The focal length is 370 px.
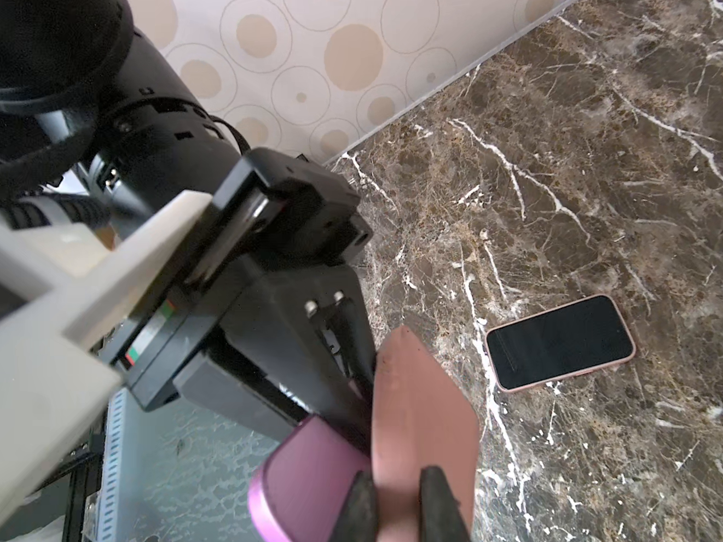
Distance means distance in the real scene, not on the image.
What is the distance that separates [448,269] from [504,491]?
26.0cm

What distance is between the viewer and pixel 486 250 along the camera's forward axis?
48.9 cm

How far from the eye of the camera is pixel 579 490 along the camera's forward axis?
0.340 metres

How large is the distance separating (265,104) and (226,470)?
1.830 ft

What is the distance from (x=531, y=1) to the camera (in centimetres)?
63.6

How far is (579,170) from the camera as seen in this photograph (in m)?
0.470

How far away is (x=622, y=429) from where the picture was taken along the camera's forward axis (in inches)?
13.47

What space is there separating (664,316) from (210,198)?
448 mm

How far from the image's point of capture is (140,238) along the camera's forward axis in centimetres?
9.8

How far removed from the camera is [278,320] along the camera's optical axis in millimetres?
116

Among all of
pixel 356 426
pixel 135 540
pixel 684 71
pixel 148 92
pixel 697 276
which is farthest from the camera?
pixel 135 540

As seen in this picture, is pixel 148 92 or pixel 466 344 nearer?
pixel 148 92

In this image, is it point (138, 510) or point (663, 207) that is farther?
point (138, 510)

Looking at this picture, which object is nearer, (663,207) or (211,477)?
(663,207)

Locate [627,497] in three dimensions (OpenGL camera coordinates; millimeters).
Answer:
(254, -203, -320)

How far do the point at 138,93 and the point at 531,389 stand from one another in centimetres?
41.6

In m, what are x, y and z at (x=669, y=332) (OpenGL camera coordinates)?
(0.326, -0.061, -0.353)

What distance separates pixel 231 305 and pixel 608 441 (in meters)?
0.397

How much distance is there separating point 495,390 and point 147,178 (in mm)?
396

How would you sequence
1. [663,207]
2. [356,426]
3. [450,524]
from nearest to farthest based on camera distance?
[450,524] → [356,426] → [663,207]

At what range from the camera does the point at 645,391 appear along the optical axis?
34.4 cm

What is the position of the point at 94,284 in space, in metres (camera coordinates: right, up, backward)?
(-0.055, -0.003, -0.083)

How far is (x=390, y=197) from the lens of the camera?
0.610 meters
